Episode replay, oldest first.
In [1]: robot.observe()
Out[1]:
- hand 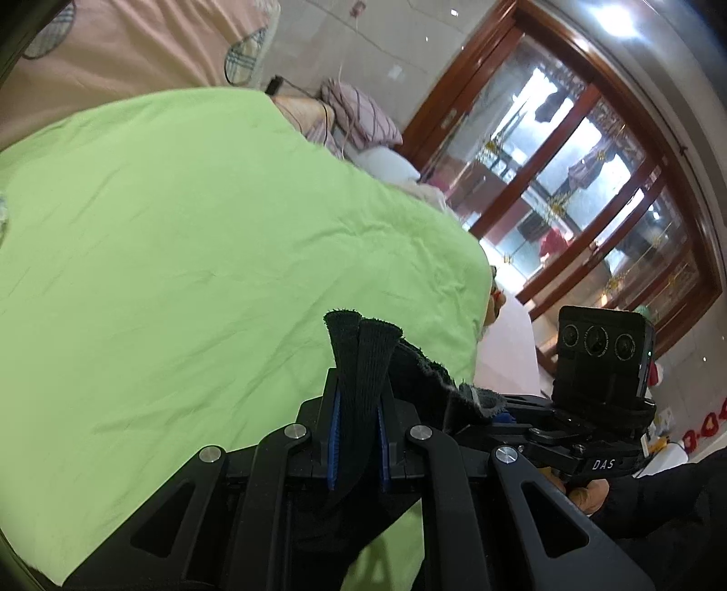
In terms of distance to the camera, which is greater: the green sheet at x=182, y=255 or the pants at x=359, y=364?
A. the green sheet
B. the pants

A.

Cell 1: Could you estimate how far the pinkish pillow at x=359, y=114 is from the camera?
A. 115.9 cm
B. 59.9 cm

A.

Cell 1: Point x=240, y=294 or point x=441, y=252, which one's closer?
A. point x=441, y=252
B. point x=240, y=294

B.

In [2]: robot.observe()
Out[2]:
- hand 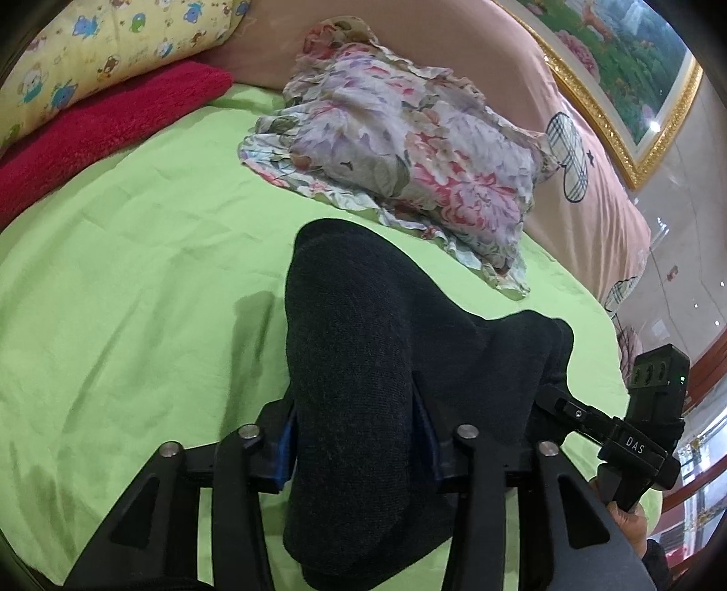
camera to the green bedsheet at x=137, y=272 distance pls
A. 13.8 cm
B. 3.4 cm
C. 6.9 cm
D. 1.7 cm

A.

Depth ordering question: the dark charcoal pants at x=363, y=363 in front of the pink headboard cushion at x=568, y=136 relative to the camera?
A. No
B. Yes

B.

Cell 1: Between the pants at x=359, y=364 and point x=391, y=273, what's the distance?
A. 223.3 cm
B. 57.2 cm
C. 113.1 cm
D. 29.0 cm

D.

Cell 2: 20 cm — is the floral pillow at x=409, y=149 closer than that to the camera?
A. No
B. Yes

A.

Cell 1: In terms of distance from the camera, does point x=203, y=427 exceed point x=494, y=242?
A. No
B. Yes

A.

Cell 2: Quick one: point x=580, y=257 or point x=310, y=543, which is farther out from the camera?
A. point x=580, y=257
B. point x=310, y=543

A.

